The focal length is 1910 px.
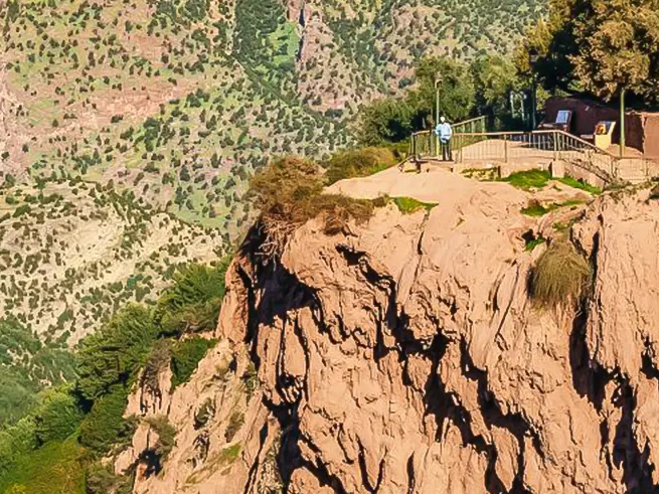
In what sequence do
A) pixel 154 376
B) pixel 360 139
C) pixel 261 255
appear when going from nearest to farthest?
pixel 261 255, pixel 154 376, pixel 360 139

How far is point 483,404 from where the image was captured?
27227 mm

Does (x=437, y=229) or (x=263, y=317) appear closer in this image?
(x=437, y=229)

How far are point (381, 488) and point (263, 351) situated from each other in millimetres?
9743

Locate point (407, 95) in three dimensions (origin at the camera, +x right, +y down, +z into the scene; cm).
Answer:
(283, -547, 6873)

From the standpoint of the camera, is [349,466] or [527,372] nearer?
[527,372]

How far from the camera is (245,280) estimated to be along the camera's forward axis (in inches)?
1740

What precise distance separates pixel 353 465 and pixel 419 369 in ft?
7.20

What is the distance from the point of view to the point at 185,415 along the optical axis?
47729 millimetres

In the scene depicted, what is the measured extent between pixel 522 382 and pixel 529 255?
233 centimetres

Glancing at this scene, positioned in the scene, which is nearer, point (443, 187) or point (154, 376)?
point (443, 187)

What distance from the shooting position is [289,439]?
35069mm

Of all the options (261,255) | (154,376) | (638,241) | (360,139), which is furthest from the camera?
(360,139)

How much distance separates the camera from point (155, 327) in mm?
61444

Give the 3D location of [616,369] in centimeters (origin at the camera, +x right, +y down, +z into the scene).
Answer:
(366, 157, 2445)

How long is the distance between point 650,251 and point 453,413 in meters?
5.25

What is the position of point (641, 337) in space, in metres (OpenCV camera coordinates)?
(3.93, 1.14, 24.09)

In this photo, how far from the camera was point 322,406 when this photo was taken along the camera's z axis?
31289 millimetres

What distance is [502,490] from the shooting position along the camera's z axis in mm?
27001

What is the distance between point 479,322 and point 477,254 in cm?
134

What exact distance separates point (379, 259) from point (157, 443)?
19.2 meters

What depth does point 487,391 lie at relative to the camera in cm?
2688

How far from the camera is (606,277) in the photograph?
964 inches
